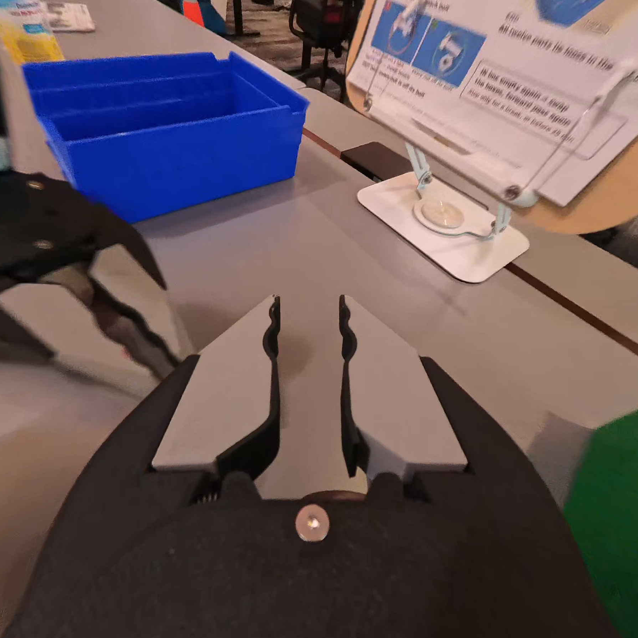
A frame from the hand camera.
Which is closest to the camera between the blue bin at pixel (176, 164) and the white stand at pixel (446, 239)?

The blue bin

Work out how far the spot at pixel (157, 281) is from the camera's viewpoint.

17.7 cm

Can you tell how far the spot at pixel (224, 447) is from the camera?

6.4 cm

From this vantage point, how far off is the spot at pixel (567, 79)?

22.8 cm

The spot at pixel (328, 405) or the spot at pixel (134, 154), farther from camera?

The spot at pixel (134, 154)

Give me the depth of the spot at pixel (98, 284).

16.1 cm

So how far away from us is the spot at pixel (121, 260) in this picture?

17.2 cm

